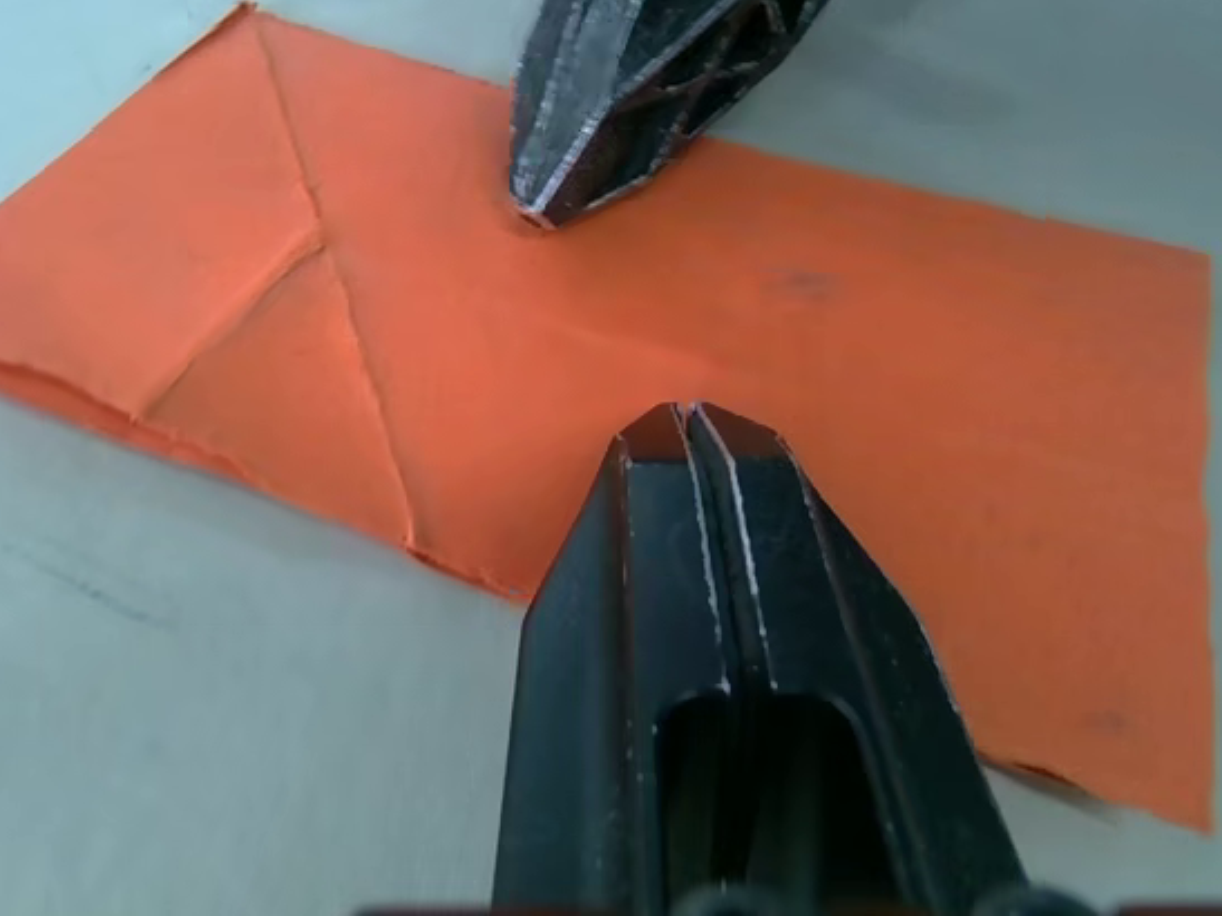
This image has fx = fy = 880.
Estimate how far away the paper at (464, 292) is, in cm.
11.0
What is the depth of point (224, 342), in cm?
10.3
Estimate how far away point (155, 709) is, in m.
0.087
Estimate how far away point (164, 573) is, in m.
0.094
